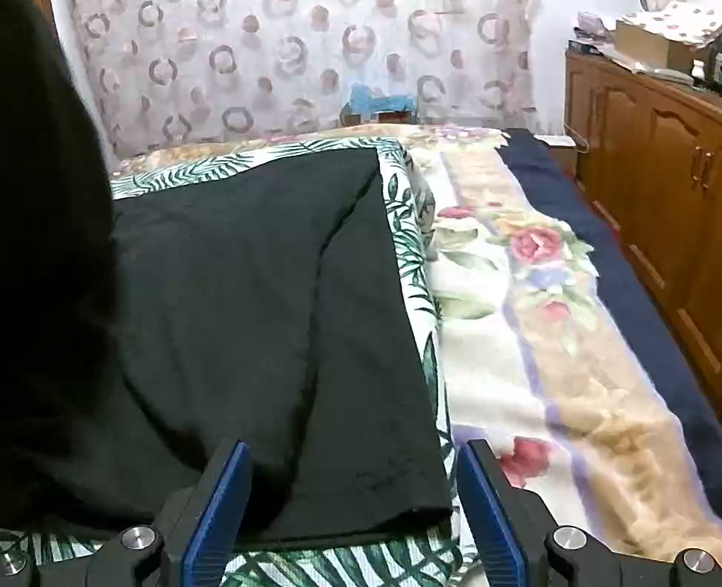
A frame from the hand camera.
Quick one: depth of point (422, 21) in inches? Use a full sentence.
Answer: From the look of it, point (422, 21) is 72.0 inches from the camera.
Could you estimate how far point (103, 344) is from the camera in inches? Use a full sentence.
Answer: Point (103, 344) lies at roughly 8.7 inches from the camera.
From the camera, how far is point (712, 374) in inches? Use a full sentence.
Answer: In this image, the depth of point (712, 374) is roughly 39.1 inches.
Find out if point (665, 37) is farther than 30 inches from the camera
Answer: Yes.
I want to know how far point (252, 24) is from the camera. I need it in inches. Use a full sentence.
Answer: From the look of it, point (252, 24) is 74.1 inches from the camera.
